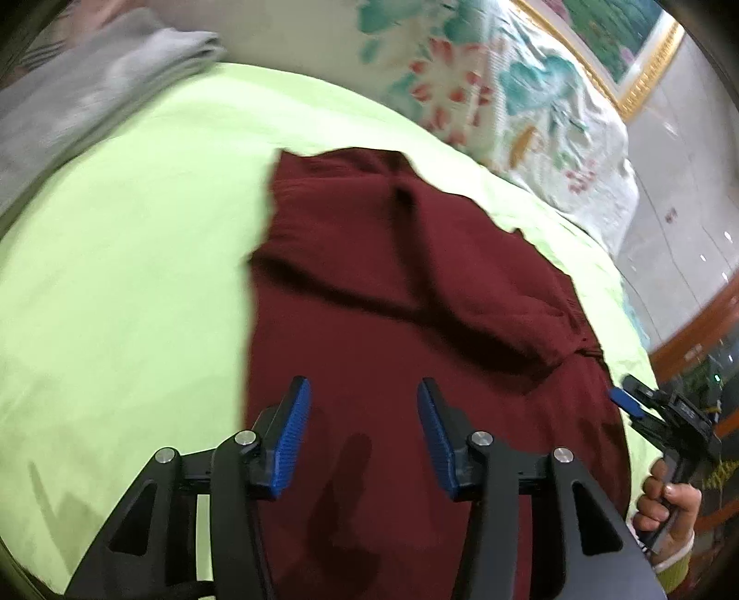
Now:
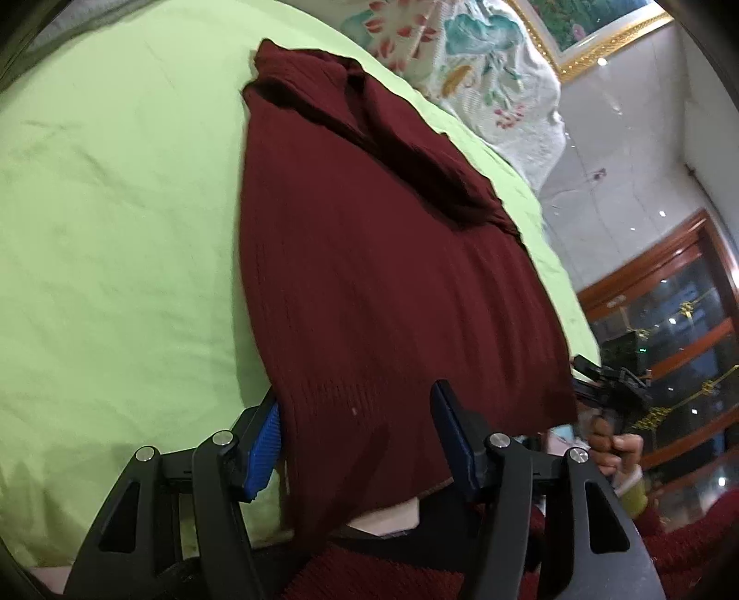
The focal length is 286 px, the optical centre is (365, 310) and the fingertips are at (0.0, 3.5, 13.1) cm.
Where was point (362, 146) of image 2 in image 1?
[413, 320]
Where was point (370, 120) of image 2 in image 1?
[424, 275]
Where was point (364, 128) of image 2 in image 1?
[415, 290]
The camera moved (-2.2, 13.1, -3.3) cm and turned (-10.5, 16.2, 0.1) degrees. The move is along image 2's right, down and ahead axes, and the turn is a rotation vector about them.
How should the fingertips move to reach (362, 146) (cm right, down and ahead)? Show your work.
Same point in image 1: (413, 320)
Lens distortion: too large to triangulate
Depth by eye: about 24.4 cm
Right of the camera: about -0.3 cm
Down from the camera: about -15.9 cm
From the fingertips = (right, down, depth) - fingertips = (-0.3, -15.9, 24.4) - (0.0, 3.5, 13.1) = (-0.3, -19.4, 11.3) cm
Between the fingers? no
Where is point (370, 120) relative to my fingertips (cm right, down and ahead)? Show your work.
Same point in image 1: (424, 275)
Lens distortion: too large to triangulate
Depth by eye: about 24.6 cm
Right of the camera: about 0.6 cm
Down from the camera: about -19.5 cm
From the fingertips = (right, down, depth) - fingertips = (0.6, -19.5, 24.6) - (0.0, 3.5, 13.1) = (0.6, -23.0, 11.5) cm
Between the fingers? no
